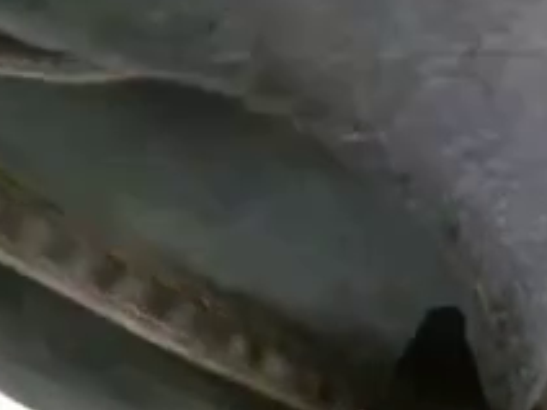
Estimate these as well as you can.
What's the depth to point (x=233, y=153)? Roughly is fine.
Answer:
approximately 11 cm
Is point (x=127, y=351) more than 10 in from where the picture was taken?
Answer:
no
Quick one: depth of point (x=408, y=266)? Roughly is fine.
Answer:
approximately 11 cm
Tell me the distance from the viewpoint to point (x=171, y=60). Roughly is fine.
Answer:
approximately 11 cm
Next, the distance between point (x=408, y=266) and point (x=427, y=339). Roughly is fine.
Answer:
approximately 2 cm
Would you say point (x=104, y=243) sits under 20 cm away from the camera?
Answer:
yes
